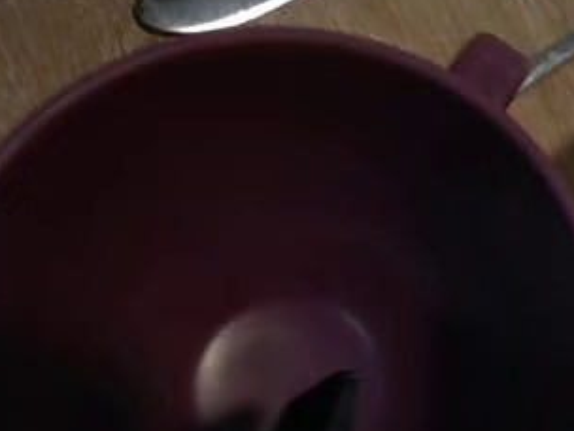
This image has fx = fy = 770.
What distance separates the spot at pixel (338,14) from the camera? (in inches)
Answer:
7.7
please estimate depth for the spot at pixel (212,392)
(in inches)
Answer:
5.6
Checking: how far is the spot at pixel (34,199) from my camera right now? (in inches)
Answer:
4.3
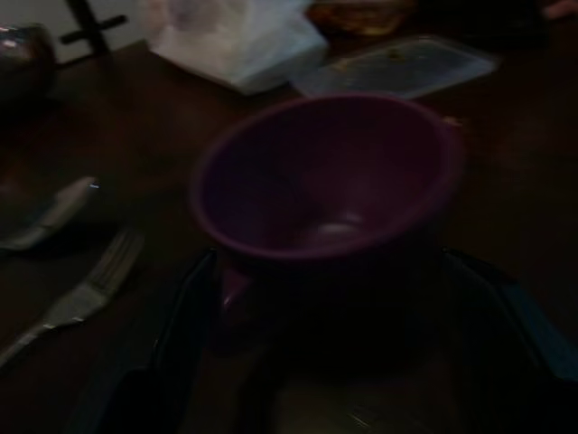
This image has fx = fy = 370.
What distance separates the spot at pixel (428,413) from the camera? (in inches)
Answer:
4.6
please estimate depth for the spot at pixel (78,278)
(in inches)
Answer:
7.6
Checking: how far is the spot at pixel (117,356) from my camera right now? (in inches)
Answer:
2.9
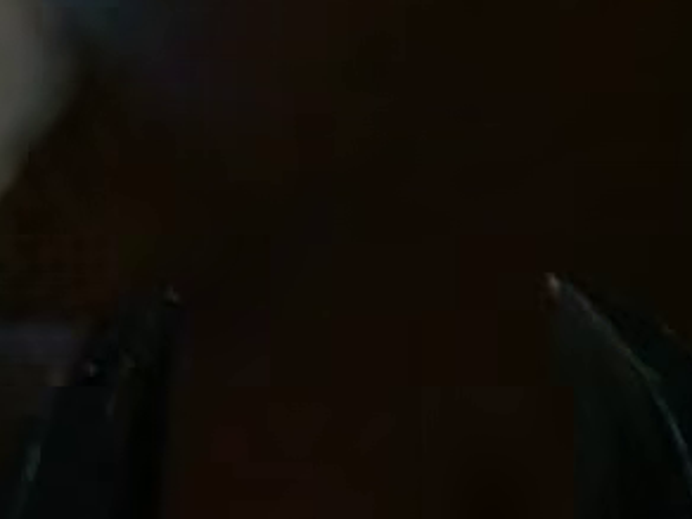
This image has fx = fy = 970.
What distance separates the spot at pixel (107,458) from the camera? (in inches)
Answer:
3.1
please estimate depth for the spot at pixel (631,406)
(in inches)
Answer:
3.5
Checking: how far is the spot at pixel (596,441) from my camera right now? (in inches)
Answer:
3.8
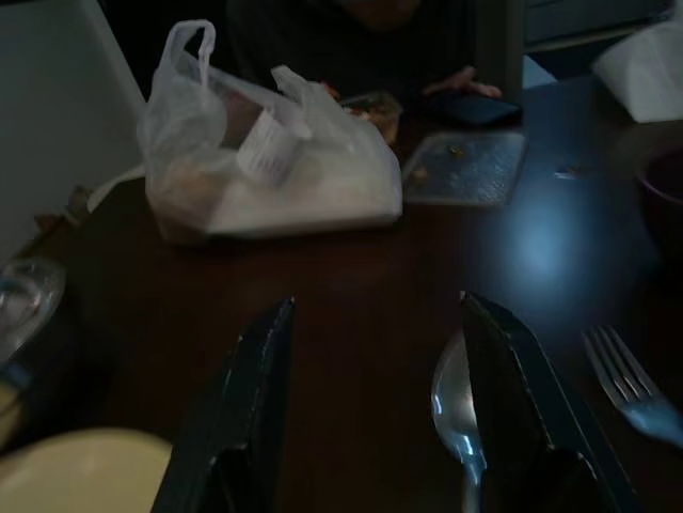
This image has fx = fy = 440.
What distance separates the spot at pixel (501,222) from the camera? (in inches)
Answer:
14.1
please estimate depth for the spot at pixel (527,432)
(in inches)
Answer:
2.8
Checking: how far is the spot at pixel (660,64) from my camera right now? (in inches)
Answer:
17.8
